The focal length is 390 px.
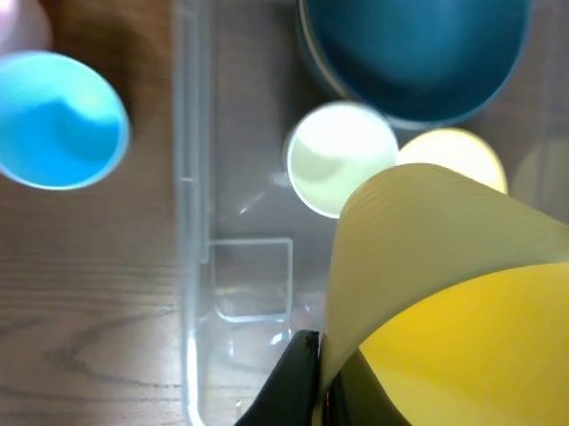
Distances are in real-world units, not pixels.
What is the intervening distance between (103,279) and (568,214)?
0.483m

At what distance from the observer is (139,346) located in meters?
0.344

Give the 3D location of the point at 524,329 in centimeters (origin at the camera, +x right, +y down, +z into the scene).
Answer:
(8.1, 3.9, 12.3)

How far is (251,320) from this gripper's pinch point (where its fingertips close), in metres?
0.275

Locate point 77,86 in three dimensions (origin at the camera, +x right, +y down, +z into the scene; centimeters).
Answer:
(-14.4, -8.9, 28.1)

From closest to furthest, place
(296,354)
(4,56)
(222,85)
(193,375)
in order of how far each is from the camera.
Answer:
(296,354)
(4,56)
(222,85)
(193,375)

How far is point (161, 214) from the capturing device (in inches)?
12.99

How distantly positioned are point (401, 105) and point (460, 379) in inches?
8.83

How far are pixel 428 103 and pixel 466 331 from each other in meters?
0.209

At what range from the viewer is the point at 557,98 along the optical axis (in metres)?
0.386

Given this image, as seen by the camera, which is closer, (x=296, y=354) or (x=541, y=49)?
(x=296, y=354)

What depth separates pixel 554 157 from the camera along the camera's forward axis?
0.396 meters

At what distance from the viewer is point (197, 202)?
0.333m

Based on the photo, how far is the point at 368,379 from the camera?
0.066 metres

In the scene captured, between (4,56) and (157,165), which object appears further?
(157,165)

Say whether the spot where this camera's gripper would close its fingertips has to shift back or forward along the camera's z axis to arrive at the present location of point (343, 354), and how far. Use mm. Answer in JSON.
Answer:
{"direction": "back", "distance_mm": 25}

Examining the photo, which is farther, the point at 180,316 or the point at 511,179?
the point at 511,179

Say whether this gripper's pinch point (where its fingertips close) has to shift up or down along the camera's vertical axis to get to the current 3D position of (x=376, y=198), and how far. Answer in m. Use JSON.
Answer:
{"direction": "up", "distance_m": 0.039}

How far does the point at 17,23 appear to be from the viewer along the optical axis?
22.6 centimetres

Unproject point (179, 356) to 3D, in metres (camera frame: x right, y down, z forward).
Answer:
(-0.093, 0.129, 0.352)

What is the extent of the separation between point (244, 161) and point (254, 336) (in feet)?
0.533

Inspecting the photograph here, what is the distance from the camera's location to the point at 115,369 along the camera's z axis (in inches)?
13.51

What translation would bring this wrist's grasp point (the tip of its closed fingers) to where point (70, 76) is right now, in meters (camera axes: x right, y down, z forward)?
(-0.141, -0.120, 0.157)

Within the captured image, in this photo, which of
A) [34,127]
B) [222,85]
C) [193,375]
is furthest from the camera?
[193,375]

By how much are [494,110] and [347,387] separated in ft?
1.293

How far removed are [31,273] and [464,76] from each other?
376mm

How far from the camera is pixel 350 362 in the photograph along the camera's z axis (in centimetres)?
7.1
